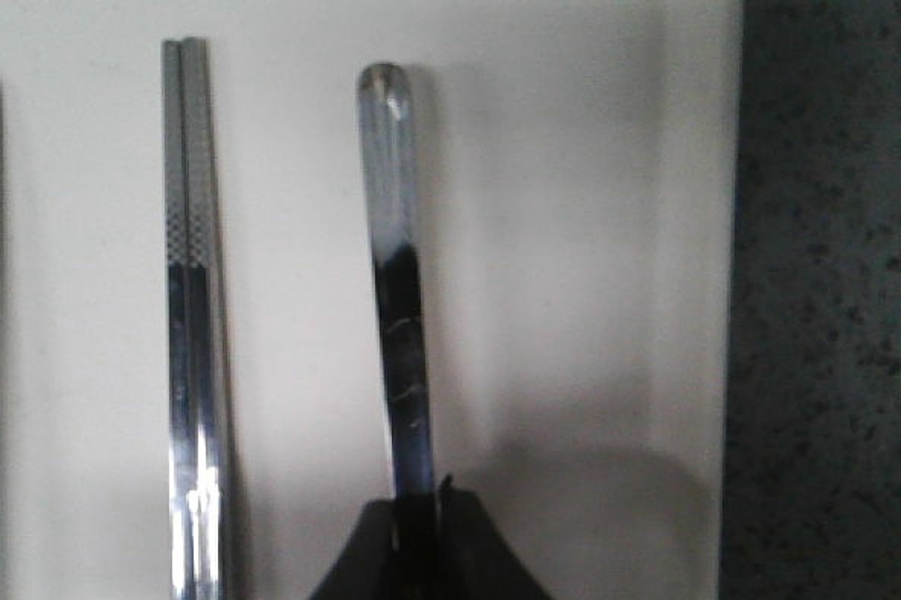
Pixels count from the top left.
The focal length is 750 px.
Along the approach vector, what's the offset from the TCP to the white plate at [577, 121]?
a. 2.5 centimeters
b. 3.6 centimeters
b

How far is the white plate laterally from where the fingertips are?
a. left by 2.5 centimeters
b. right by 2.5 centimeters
b

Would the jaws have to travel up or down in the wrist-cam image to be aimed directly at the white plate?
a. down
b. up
b

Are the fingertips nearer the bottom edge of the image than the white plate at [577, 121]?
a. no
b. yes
b

